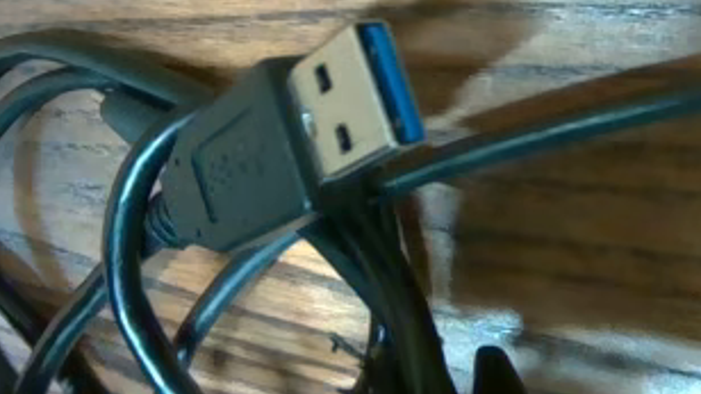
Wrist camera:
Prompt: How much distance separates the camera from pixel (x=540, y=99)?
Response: About 9.0 centimetres.

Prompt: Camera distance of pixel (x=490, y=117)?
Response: 9.4 centimetres from the camera.

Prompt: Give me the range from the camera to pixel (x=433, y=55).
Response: Its depth is about 9.5 centimetres.

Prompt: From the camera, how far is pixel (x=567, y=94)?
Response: 8.8 centimetres or so.

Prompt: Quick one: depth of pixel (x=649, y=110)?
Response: 8.2 centimetres from the camera.

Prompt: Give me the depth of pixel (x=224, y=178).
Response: 9.1 centimetres from the camera.

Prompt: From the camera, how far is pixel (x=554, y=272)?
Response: I'd say 9.9 centimetres.

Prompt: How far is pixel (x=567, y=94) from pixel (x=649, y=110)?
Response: About 1.0 centimetres.

